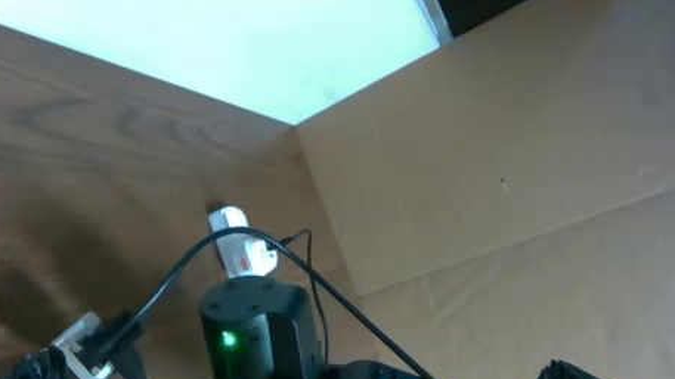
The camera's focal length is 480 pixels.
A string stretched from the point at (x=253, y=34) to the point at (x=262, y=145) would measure 277 mm.
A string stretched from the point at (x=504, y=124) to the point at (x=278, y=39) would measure 458 mm.
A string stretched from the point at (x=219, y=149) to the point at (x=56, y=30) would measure 298 mm.
